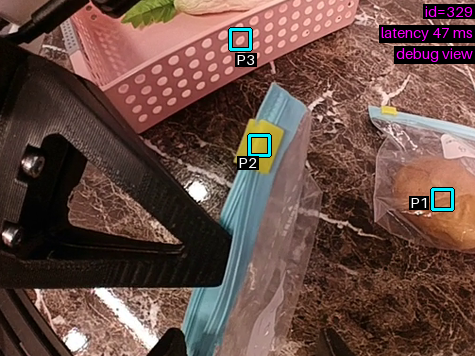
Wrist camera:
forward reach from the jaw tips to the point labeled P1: 0.106 meters.
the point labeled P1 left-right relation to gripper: Right.
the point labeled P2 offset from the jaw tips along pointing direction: 0.026 meters.
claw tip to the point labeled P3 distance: 0.237 meters.
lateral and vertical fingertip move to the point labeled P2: 0.002 meters to the right and 0.056 meters up.
